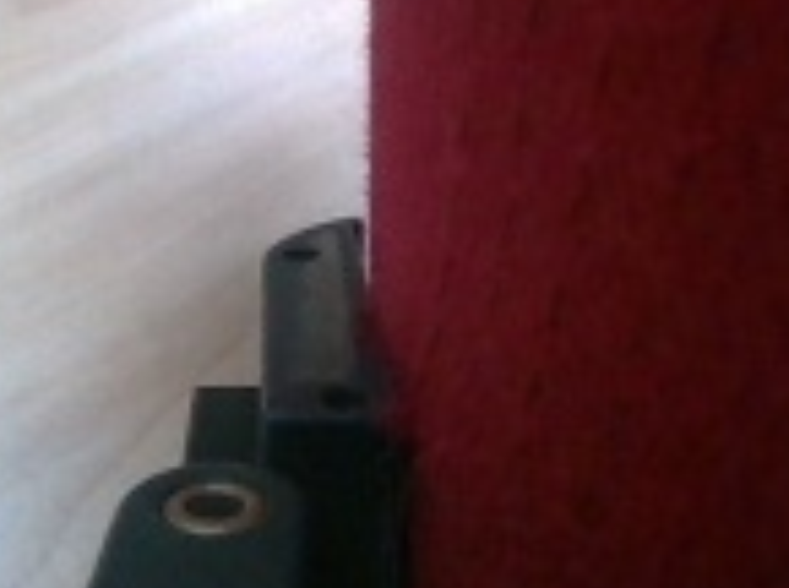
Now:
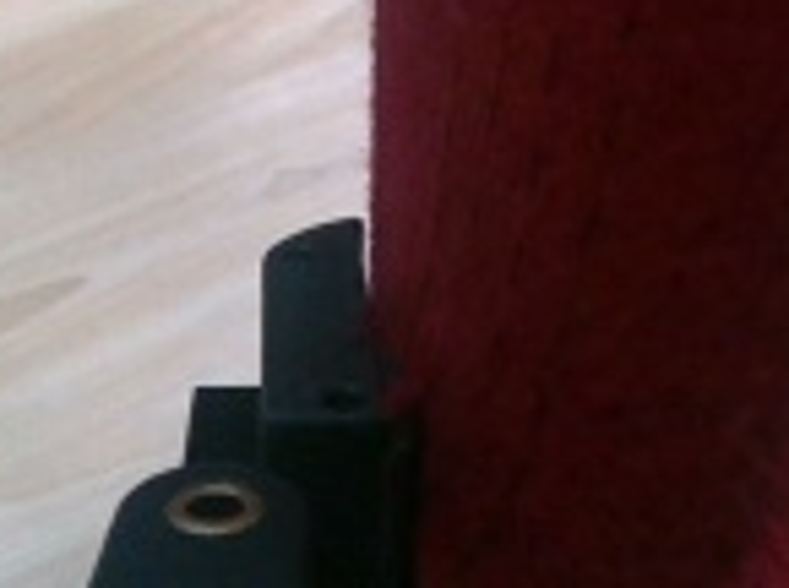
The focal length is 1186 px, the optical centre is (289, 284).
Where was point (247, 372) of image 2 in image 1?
out of view
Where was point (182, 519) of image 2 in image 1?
on the gripper
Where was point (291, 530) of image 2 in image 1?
on the gripper
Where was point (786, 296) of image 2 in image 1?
on the gripper
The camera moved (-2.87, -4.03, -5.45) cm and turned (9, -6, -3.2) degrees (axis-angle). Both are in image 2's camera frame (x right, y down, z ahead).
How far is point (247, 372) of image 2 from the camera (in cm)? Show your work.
In image 1: out of view, so can't triangulate
Estimated depth: about 31.3 cm
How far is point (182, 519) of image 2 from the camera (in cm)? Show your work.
In image 1: it moves with the camera, so can't triangulate
Estimated depth: about 7.4 cm
